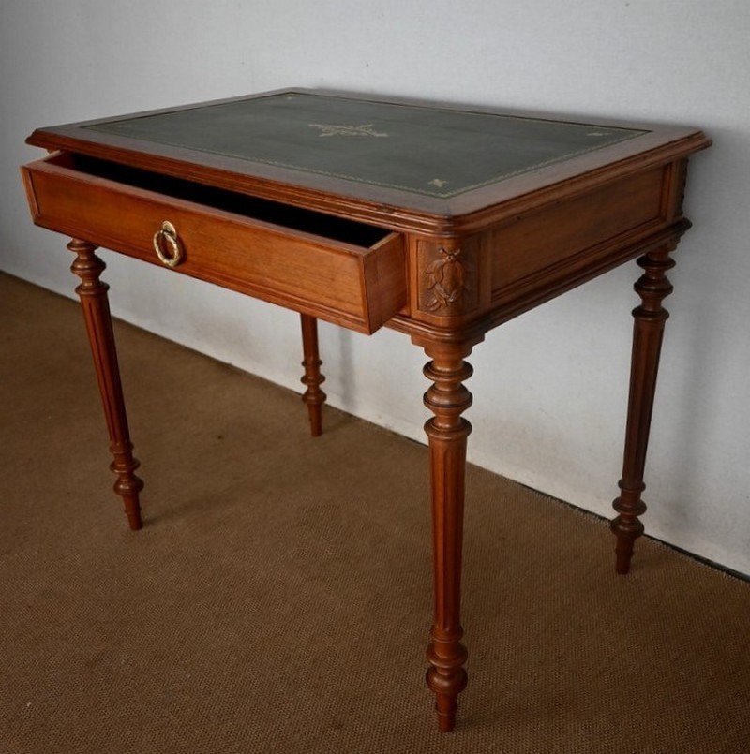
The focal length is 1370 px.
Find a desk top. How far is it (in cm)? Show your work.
Location: (361, 151)
Edges: (33, 141), (698, 146)
Apparent size = √((698 - 33)² + (146 - 141)²) = 665 px
Real size ≈ 100.2 cm
Depth = focal length × real size / apparent size = 1370 × 100.2 / 665 = 206.4 cm
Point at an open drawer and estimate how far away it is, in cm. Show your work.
Location: (224, 237)
Edges: (24, 178), (404, 290)
Apparent size = √((404 - 24)² + (290 - 178)²) = 396 px
Real size ≈ 57.1 cm
Depth = focal length × real size / apparent size = 1370 × 57.1 / 396 = 197.5 cm
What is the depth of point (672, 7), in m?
2.104
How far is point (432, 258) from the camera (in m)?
1.749
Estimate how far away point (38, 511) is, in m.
2.692
